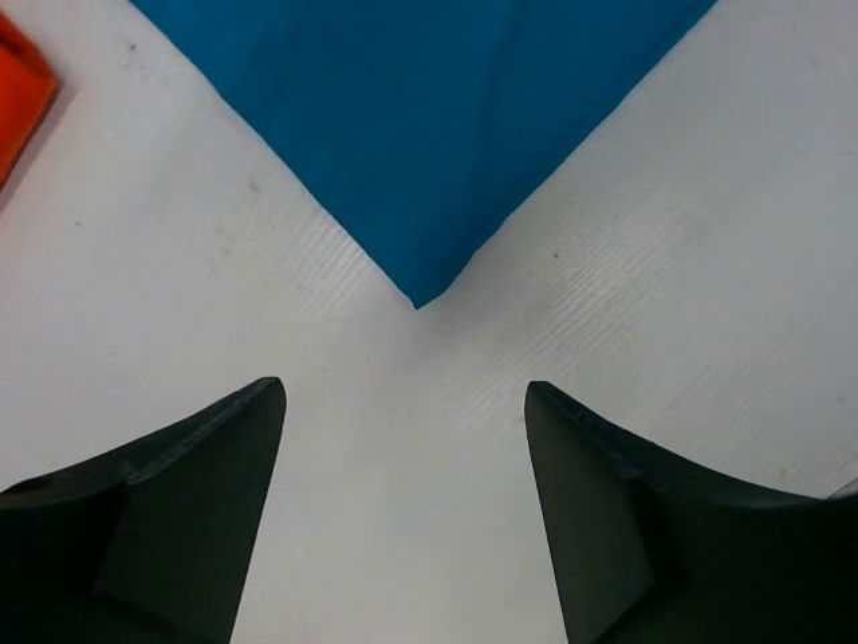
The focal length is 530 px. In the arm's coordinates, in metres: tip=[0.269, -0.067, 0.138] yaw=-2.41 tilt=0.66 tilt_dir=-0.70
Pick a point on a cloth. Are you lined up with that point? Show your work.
Cloth: pixel (421, 114)
Going straight down, the gripper lands at: (439, 308)
Error right in the picture: about -0.008 m
Error up in the picture: about 0.090 m
Picture right, in the arm's axes = (cos(yaw), sin(yaw)) = (cos(-2.41), sin(-2.41)) = (-0.744, -0.668)
Picture up, in the arm's axes = (-sin(yaw), cos(yaw)) = (0.668, -0.744)
Move = error right * picture right + error up * picture up = -0.008 * (-0.744, -0.668) + 0.090 * (0.668, -0.744) = (0.066, -0.062) m
Target = tip + move = (0.269, -0.067) + (0.066, -0.062) = (0.335, -0.129) m
Distance to move = sqrt(0.066^2 + (-0.062)^2) = 0.091 m
Lined up (within 0.02 m)? 0.091 >= 0.02, so no
